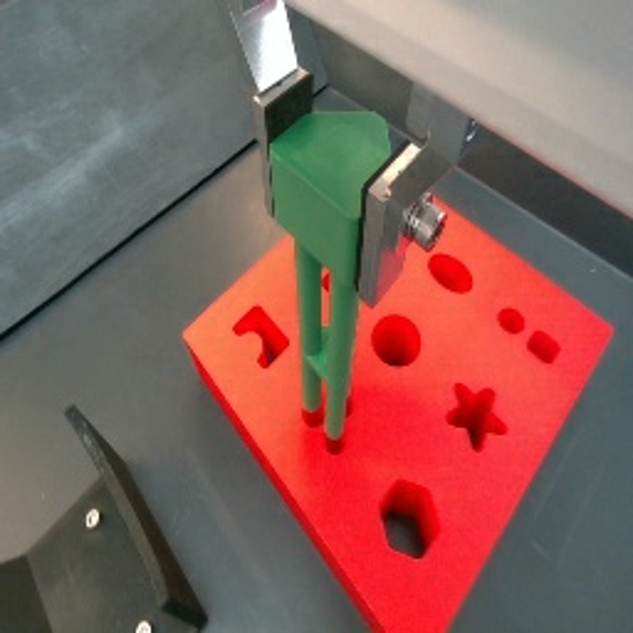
- depth reading for the surface at (x=574, y=283): 0.36m
- true distance the surface at (x=574, y=283) to the surface at (x=302, y=540): 0.30m
- more distant of the surface at (x=522, y=38) / the surface at (x=515, y=569): the surface at (x=515, y=569)
- the surface at (x=302, y=540) distance from lens: 0.27m
- point-to-point distance the surface at (x=171, y=189)–the surface at (x=142, y=495): 0.26m
